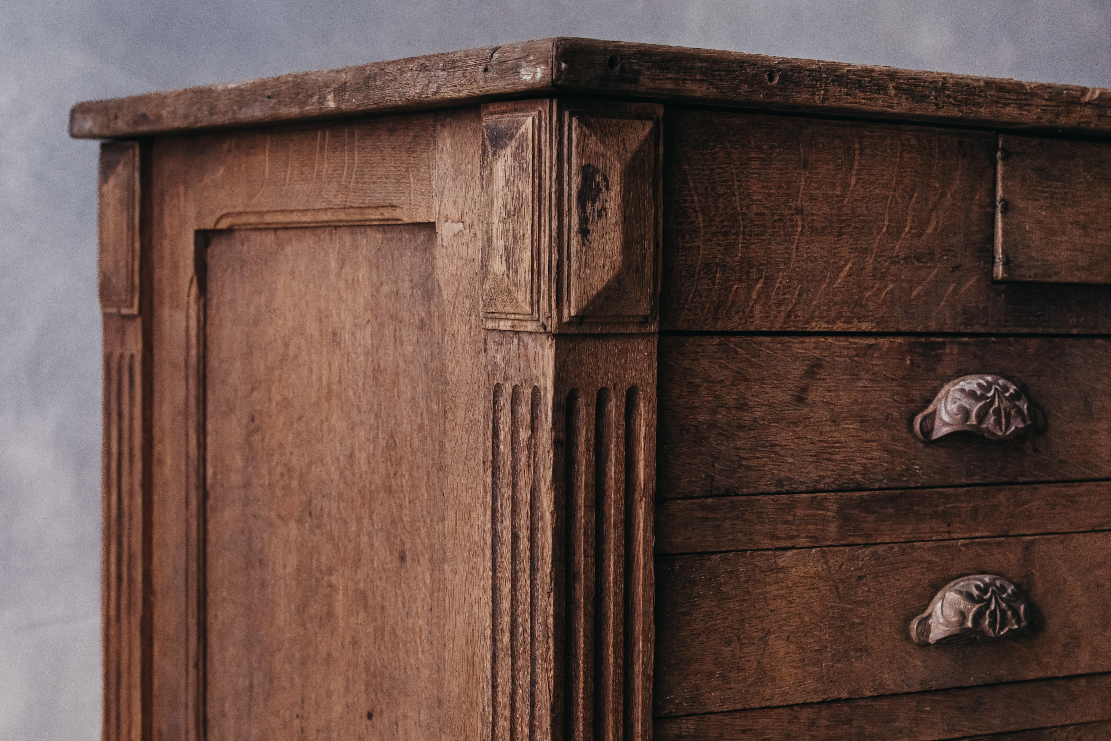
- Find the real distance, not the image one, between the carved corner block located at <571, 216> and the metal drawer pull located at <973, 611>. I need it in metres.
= 0.43
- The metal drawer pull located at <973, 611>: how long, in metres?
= 0.09
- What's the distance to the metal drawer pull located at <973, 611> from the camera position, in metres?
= 1.46
